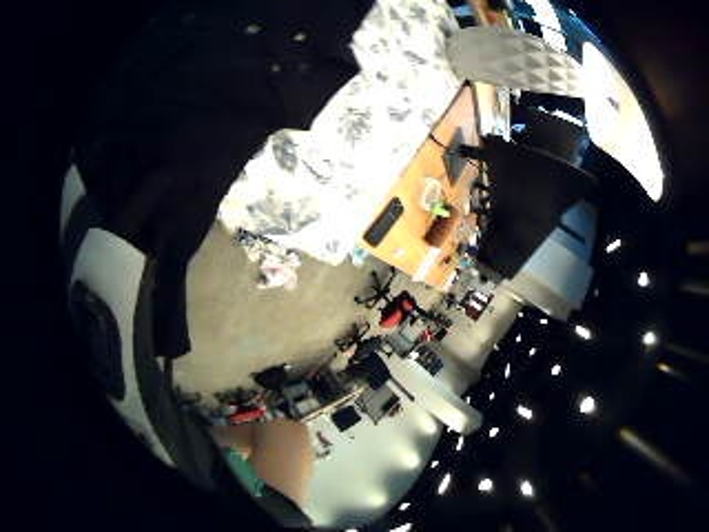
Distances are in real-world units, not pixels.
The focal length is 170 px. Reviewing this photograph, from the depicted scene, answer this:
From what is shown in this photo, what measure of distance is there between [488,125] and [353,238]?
106.0 cm

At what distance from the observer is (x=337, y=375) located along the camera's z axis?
2.628 m

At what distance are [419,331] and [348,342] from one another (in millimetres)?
2956

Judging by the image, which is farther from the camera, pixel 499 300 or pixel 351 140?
pixel 499 300

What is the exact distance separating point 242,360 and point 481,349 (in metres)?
6.335

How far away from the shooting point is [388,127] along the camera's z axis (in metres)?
0.292

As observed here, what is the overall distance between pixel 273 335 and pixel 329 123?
70.82 inches

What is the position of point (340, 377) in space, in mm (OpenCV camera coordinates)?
(-340, 2579, 2697)

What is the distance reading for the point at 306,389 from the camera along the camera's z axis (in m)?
2.028

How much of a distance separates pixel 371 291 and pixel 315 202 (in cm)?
195.2

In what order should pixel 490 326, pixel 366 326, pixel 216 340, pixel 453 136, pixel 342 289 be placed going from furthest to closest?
pixel 490 326
pixel 366 326
pixel 342 289
pixel 216 340
pixel 453 136

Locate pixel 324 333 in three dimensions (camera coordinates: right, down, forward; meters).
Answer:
(-0.399, 1.092, 1.873)

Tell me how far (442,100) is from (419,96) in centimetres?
11.0

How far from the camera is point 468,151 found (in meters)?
0.563

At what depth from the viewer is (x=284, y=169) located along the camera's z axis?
0.220 meters

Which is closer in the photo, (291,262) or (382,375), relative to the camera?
(291,262)

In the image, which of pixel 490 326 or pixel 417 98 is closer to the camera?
pixel 417 98

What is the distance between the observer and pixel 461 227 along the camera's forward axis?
111.5 centimetres

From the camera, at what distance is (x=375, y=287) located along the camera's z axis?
6.724ft

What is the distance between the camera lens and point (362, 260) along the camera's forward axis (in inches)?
65.08

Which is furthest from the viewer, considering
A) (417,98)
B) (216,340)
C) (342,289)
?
(342,289)

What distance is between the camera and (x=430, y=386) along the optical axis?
294.8 centimetres

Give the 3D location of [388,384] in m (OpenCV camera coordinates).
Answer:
(0.676, 3.135, 3.033)
